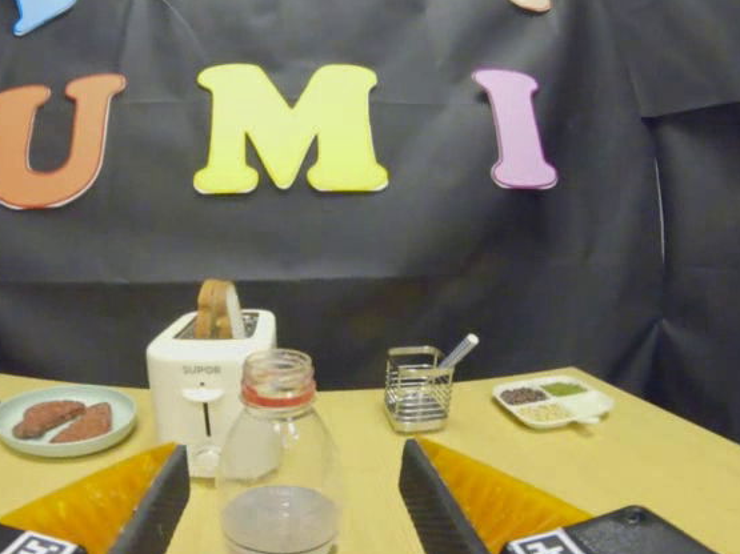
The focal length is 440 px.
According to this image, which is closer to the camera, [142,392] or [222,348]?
[222,348]

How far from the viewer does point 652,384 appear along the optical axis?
0.917 metres

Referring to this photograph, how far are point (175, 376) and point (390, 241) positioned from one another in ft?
1.609

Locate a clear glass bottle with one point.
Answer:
(279,490)

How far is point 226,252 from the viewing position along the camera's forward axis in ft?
2.304

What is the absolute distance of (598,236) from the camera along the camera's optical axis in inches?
33.99

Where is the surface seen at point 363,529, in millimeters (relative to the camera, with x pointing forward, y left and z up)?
(309, -5, -241)

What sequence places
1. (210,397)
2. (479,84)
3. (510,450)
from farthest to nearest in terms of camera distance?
(479,84)
(510,450)
(210,397)

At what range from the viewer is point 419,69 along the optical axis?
0.783 metres

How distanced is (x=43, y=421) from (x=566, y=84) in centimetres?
120.7

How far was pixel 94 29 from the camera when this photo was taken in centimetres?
63.5

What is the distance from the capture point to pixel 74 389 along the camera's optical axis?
0.493m

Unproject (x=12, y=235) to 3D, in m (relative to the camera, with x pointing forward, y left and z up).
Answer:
(0.615, 0.660, 0.094)

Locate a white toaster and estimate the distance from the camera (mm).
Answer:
(206,390), 343 mm

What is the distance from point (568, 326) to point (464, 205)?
369mm

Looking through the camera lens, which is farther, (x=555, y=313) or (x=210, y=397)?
(x=555, y=313)

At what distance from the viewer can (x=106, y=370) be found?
0.663 meters

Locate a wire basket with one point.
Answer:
(419,386)

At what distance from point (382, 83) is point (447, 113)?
142 millimetres

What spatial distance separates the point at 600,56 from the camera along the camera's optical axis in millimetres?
876
